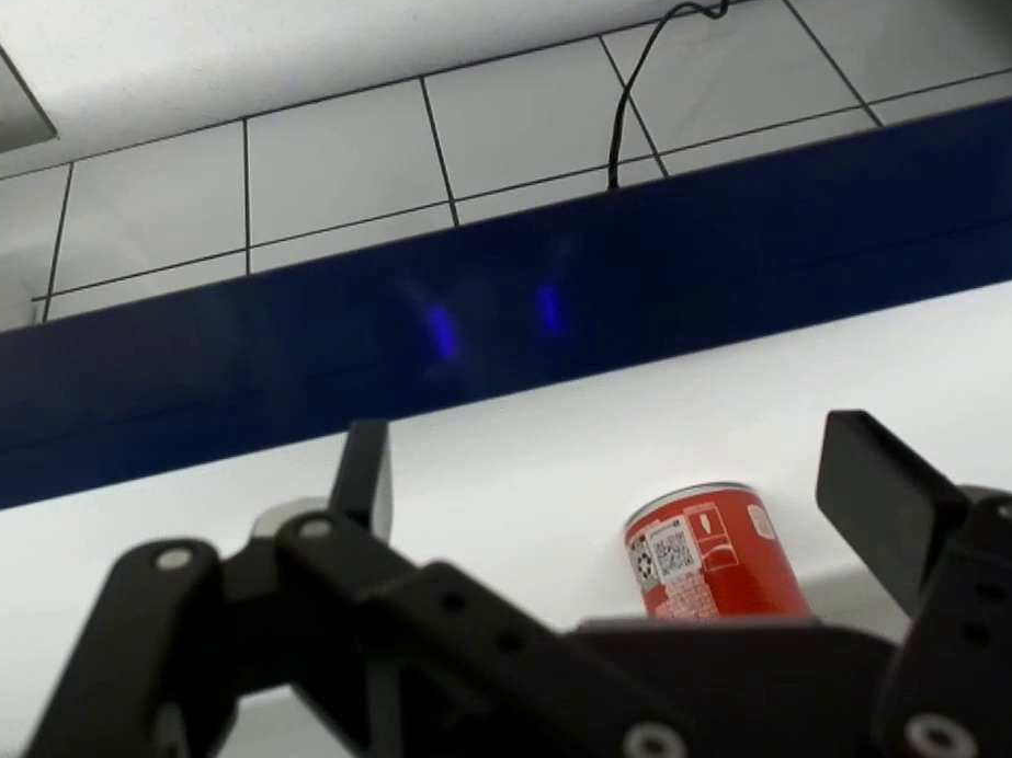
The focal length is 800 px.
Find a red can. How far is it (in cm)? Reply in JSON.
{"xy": [713, 570], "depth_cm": 28.8}
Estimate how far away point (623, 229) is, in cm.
26.5
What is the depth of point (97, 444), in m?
0.247
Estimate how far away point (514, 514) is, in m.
0.302
